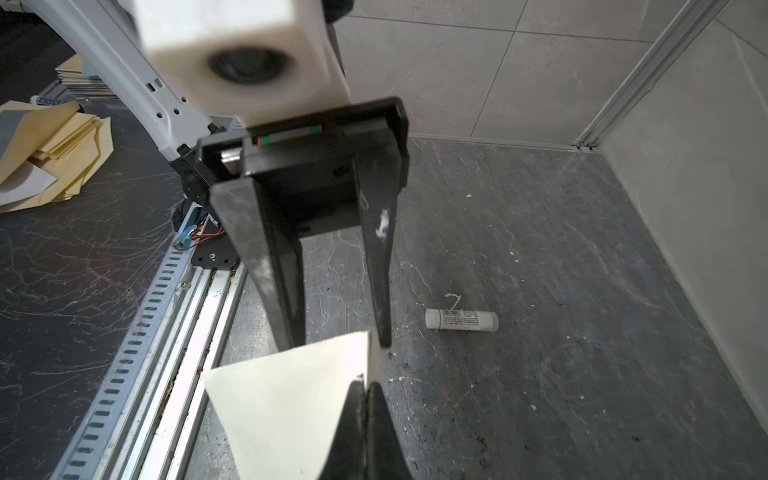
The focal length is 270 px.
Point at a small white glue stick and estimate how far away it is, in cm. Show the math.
Location: (461, 321)
Edge pixels: (425, 318), (498, 322)
Size in the image = sqrt((498 - 425)^2 + (322 - 318)^2) = 73 px
True size ≈ 10.3 cm
Distance = focal length * true size / size in the image = 270 * 10.3 / 73 = 38.1 cm
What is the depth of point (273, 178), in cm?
12.6
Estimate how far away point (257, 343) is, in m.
0.369
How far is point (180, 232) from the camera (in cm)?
45.1
